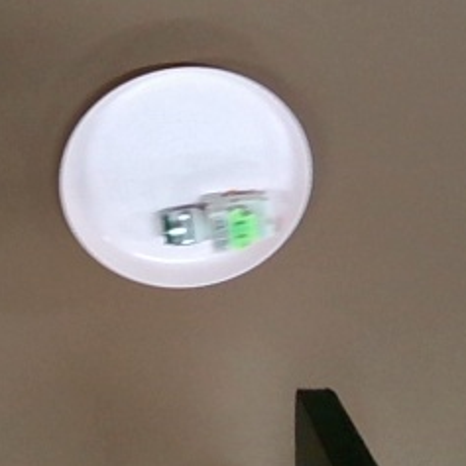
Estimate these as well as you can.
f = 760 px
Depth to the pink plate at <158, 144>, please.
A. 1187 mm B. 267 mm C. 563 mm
C

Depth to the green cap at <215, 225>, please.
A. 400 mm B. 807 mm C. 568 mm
C

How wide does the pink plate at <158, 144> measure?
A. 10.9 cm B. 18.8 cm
B

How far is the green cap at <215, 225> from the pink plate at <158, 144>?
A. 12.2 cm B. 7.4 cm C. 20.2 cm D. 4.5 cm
B

